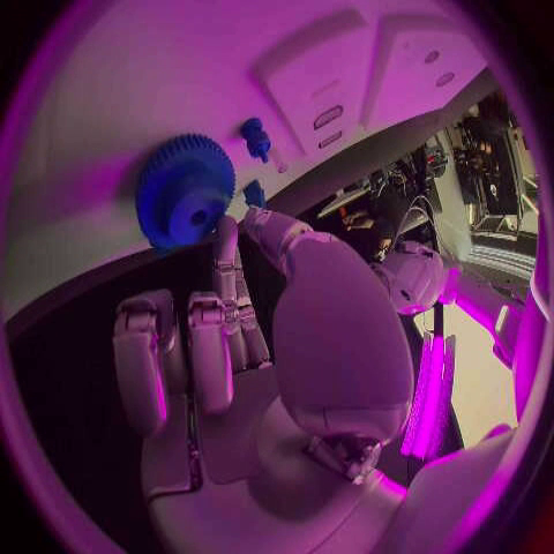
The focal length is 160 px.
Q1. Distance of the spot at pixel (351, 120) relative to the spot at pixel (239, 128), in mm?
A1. approximately 95 mm

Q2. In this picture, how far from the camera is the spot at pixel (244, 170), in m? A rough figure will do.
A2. approximately 0.12 m

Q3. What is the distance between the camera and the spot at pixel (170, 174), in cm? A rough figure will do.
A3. approximately 6 cm

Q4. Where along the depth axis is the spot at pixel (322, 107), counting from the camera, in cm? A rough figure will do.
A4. approximately 7 cm

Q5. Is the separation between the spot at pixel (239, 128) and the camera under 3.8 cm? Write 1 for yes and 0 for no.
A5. 0

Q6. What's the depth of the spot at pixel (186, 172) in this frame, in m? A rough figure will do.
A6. approximately 0.06 m

